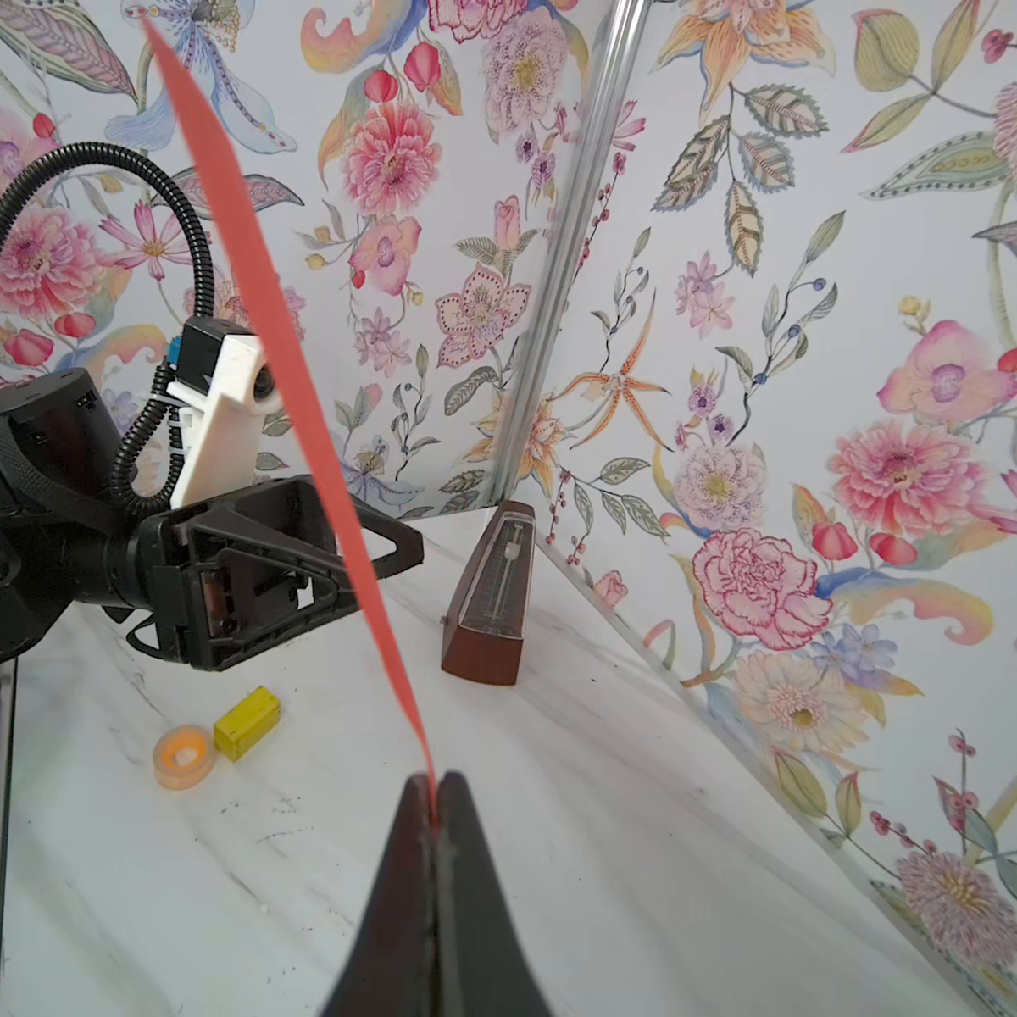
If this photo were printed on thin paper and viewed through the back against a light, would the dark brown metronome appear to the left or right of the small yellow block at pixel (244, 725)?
left
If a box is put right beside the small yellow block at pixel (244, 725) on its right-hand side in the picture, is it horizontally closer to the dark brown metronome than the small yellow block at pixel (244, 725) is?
yes
